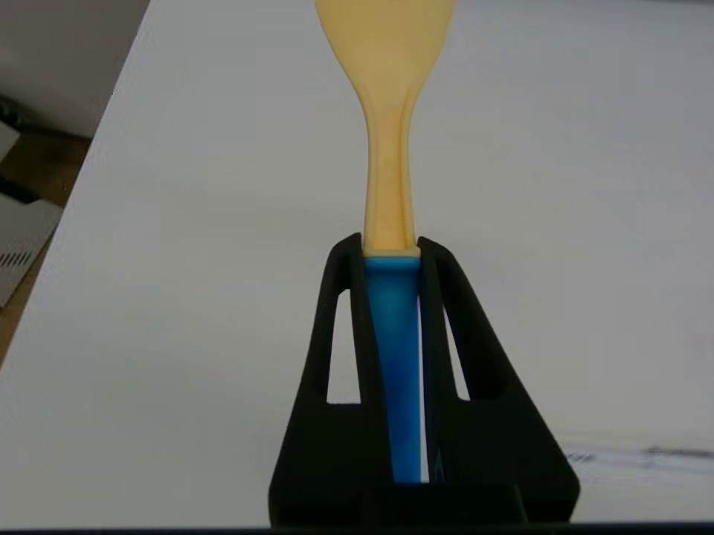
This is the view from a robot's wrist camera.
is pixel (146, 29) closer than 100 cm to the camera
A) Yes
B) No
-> A
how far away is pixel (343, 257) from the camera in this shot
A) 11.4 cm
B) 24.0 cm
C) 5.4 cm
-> A
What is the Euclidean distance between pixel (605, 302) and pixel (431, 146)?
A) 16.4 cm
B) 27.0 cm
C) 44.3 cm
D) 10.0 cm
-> A
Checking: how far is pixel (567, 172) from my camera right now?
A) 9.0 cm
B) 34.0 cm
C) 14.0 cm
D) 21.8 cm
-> B
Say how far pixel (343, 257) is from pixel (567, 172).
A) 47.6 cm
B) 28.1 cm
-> B
